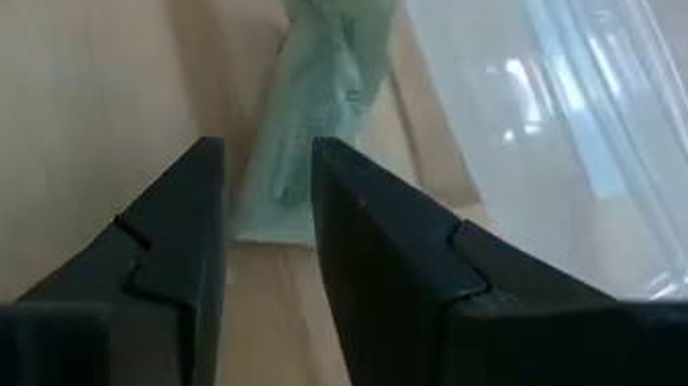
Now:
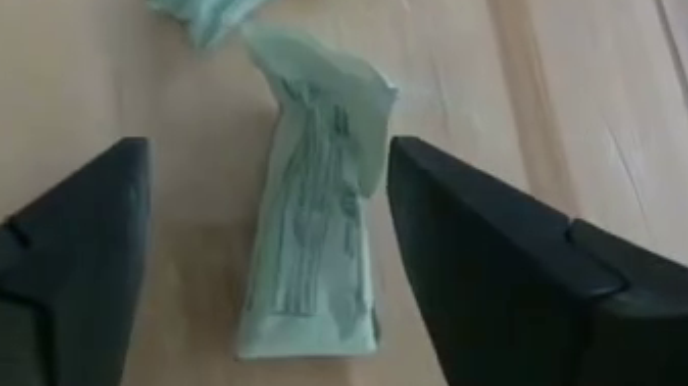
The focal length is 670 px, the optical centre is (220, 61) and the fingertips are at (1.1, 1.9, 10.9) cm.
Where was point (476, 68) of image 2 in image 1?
[142, 37]
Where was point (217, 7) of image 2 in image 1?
out of view
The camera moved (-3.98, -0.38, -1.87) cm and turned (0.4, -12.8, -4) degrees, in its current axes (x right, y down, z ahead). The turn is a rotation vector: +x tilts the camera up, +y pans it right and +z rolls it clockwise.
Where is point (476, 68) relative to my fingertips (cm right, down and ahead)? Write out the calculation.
Same point in image 1: (142, 37)
Lens distortion: small
Corrected for the turn = (142, 37) rotated by (-0.4, 12.8, 4) degrees = (294, 42)
Shift in x = 294 − 476 = -182 px
Pixels from centre = 294 − 220 = 74 px
Depth = (focal length × move right − pixels from centre × move ahead) ÷ shift = (670 × (-3.98) − 74 × (-1.87)) ÷ (-182) = (-2666.6 − (-138.38)) ÷ (-182) = -2528.22 ÷ (-182) = 13.9 cm
Right of the camera = (x − centre x) × depth ÷ focal length = (476 − 220) × 13.9 ÷ 670 = 5.3 cm
Down from the camera = (y − centre y) × depth ÷ focal length = (68 − 61) × 13.9 ÷ 670 = 0.1 cm
From the fingertips = (right, down, depth) − fingertips = (5.3, 0.1, 13.9) − (1.1, 1.9, 10.9) = (4.2, -1.8, 3.0) cm
Between the fingers? no
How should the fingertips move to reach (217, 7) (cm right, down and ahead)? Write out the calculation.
Same point in image 1: out of view, so can't triangulate
Estimated depth ≈ 12.1 cm
Right of the camera = (x − centre x) × depth ÷ focal length = (217 − 220) × 12.1 ÷ 670 = -0.1 cm
Down from the camera = (y − centre y) × depth ÷ focal length = (7 − 61) × 12.1 ÷ 670 = -1.0 cm
From the fingertips = (right, down, depth) − fingertips = (-0.1, -1.0, 12.1) − (1.1, 1.9, 10.9) = (-1.2, -2.9, 1.2) cm
Between the fingers? no
